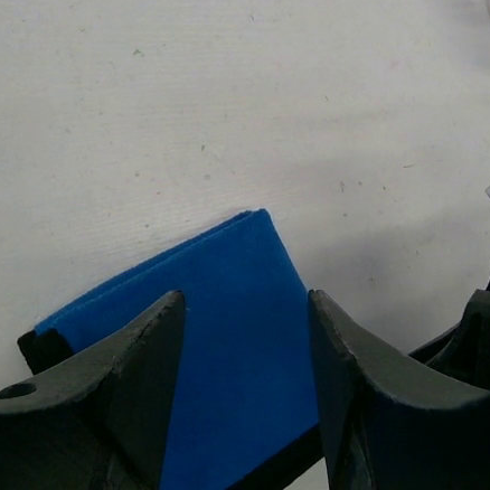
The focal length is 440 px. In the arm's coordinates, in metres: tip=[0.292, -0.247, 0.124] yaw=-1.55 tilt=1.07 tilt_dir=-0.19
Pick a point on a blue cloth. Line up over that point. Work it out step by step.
Blue cloth: at (231, 322)
Going straight down, the gripper lands at: (185, 301)
Gap right in the picture ≈ 0.023 m
Gap up in the picture ≈ -0.012 m
Picture right, in the arm's axes = (cos(yaw), sin(yaw)) = (cos(-1.55), sin(-1.55)) = (0.021, -1.000)
Picture up, in the arm's axes = (-sin(yaw), cos(yaw)) = (1.000, 0.021)
Move = gap right · picture right + gap up · picture up = 0.023 · (0.021, -1.000) + (-0.012) · (1.000, 0.021) = (-0.012, -0.023) m
Target = tip + move = (0.292, -0.247) + (-0.012, -0.023) = (0.280, -0.270) m
Distance to move = √((-0.012)² + (-0.023)²) = 0.026 m
Lined up already (within 0.02 m)? 0.026 ≥ 0.02, so no
